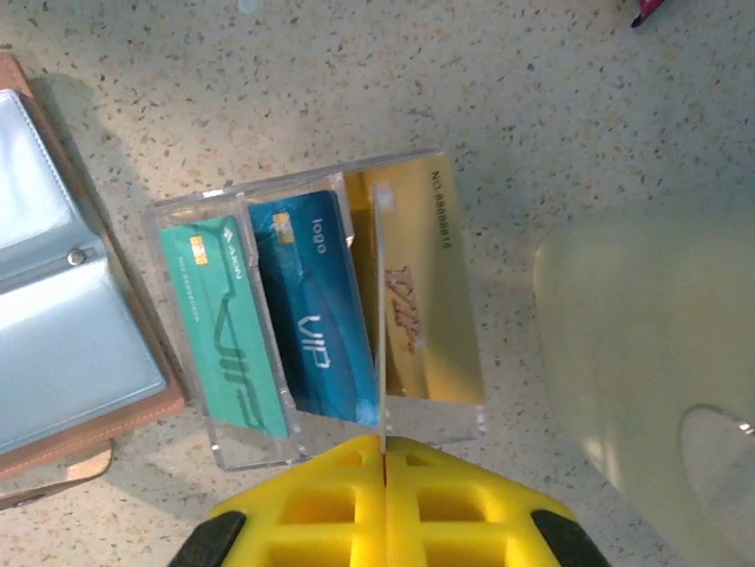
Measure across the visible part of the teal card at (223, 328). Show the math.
Physical span ≈ 8.5 cm
Endpoints: (197, 223), (248, 428)
Span in the image = √((248 - 197)² + (428 - 223)²) = 211 px
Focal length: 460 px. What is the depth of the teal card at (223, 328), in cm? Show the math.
Depth = focal length · physical span / span in the image = 460 · 8.5 / 211 = 18.5 cm
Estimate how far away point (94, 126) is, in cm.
18.8
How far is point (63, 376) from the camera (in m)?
0.197
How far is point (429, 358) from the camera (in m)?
0.166
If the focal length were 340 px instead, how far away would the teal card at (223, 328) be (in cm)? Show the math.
Depth = focal length · physical span / span in the image = 340 · 8.5 / 211 = 13.7 cm
